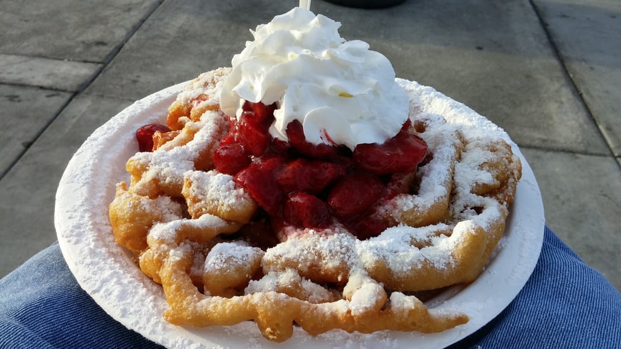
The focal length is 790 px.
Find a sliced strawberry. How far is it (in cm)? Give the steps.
Position in the image: (307, 175)
Edges: (274, 178), (344, 171)
Apparent size = sqrt((344 - 274)^2 + (178 - 171)^2) = 70 px
Actual size ≈ 3.3 cm
Distance from the camera = focal length * actual size / apparent size = 790 * 3.3 / 70 = 37.2 cm
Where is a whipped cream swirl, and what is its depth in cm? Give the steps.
Position in the image: (317, 82)
Edges: (237, 54), (407, 113)
Apparent size = sqrt((407 - 237)^2 + (113 - 54)^2) = 180 px
Actual size ≈ 8.8 cm
Distance from the camera = focal length * actual size / apparent size = 790 * 8.8 / 180 = 38.6 cm
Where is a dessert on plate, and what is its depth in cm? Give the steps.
Position in the image: (313, 190)
Edges: (118, 190), (512, 194)
Apparent size = sqrt((512 - 118)^2 + (194 - 190)^2) = 394 px
Actual size ≈ 18.5 cm
Distance from the camera = focal length * actual size / apparent size = 790 * 18.5 / 394 = 37.1 cm
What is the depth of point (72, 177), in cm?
39.0
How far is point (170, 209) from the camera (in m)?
0.37
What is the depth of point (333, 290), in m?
0.34
